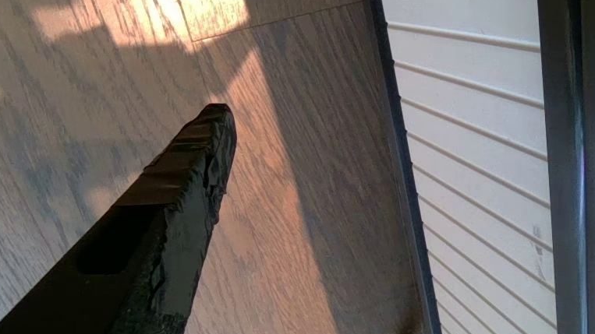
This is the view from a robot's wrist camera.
**Please report the distance between the lens and the spot at pixel (x=206, y=184).**
0.110 m

**Is the handle at (x=579, y=107) out past 0.29 m from the camera? Yes or no?**
no

**The spot at pixel (x=171, y=175) or the spot at pixel (x=494, y=26): which one is farther away from the camera?**
the spot at pixel (x=494, y=26)

**What distance is the spot at pixel (x=372, y=189) from the camera at?**
0.434 m

**is the spot at pixel (x=510, y=216) more distant from the lens than the spot at pixel (x=37, y=174)
Yes or no?**
no

**Depth estimate for the spot at pixel (x=98, y=100), please.**
0.348 m

